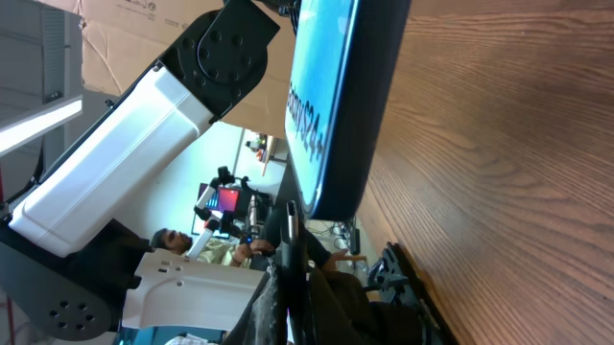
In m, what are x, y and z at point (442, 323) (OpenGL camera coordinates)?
(0.170, -0.188, -0.380)

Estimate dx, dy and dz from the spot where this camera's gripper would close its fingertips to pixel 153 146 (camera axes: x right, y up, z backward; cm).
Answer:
(-11.4, 5.4, -14.0)

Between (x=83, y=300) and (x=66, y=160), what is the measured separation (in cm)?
11.7

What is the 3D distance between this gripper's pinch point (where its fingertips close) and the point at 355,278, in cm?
30.8

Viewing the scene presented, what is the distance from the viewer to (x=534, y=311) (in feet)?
0.927

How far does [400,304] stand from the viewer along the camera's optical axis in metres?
0.425

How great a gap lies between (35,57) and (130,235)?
122.10 inches

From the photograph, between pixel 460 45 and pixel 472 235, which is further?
pixel 460 45

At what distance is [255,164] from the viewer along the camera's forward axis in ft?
10.936

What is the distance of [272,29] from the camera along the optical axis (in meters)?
0.206

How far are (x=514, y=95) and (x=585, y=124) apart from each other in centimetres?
9.2

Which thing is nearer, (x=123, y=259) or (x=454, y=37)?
(x=123, y=259)

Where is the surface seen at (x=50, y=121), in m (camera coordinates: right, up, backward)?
(-1.952, 0.382, -2.370)

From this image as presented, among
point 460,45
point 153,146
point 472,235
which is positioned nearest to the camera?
point 153,146

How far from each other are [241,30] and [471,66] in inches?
14.58

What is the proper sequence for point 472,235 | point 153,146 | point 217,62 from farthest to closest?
1. point 472,235
2. point 153,146
3. point 217,62

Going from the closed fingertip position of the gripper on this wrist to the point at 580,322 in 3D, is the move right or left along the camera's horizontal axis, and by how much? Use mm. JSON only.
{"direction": "right", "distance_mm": 222}

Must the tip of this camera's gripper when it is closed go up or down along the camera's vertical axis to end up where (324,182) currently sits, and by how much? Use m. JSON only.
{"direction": "up", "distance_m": 0.033}

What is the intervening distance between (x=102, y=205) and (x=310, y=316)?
0.242 metres

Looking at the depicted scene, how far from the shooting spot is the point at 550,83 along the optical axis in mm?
320

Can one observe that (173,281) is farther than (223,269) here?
No

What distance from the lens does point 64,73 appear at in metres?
2.780

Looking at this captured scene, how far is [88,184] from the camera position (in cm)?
23.8

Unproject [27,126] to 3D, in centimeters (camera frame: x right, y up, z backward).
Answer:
(-193.7, 31.4, -215.8)

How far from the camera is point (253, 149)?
314.1cm

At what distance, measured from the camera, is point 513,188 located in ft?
1.090

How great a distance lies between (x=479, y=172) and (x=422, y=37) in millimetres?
332
